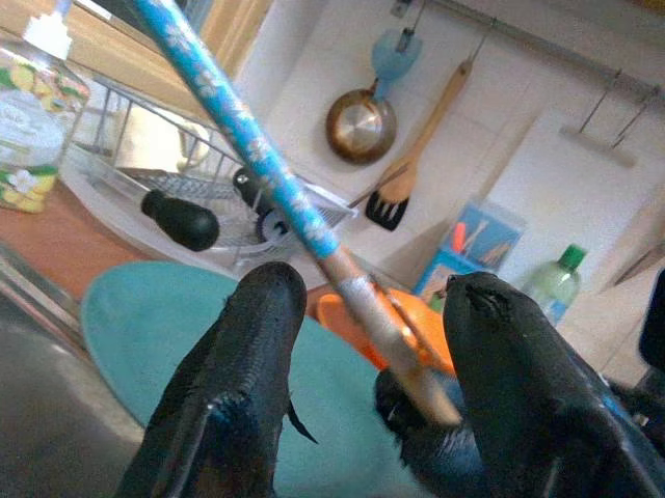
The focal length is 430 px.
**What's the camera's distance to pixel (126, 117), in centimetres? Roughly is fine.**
Approximately 43 centimetres.

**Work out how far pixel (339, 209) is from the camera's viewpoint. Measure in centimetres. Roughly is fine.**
Approximately 66 centimetres.

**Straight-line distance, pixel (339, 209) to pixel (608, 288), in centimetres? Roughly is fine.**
Approximately 48 centimetres.

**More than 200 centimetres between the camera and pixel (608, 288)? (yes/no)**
No.

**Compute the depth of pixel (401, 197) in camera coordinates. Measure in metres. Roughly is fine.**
Approximately 0.80 metres.

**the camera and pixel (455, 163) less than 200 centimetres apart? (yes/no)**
Yes.

